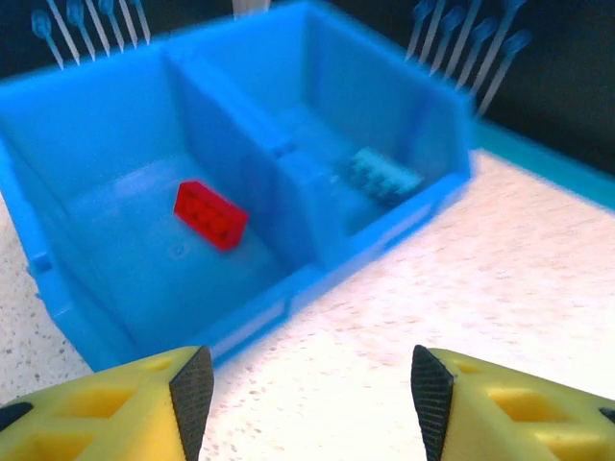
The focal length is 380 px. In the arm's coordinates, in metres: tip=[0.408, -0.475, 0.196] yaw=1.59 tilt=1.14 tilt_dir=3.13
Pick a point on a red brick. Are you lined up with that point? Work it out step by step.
Red brick: pixel (209, 213)
Spot straight below the gripper: below the image
Error right in the image ≈ -0.077 m
Error up in the image ≈ 0.173 m
Image right, in the arm's axes = (cos(yaw), sin(yaw)) = (cos(1.59), sin(1.59)) = (-0.019, 1.000)
Image up, in the arm's axes = (-sin(yaw), cos(yaw)) = (-1.000, -0.019)
Move = error right × image right + error up × image up = -0.077 × (-0.019, 1.000) + 0.173 × (-1.000, -0.019) = (-0.172, -0.080) m
Target = tip + move = (0.408, -0.475) + (-0.172, -0.080) = (0.236, -0.555) m
Distance to move = √((-0.172)² + (-0.080)²) = 0.190 m
Lined up (within 0.02 m)? 0.190 ≥ 0.02, so no
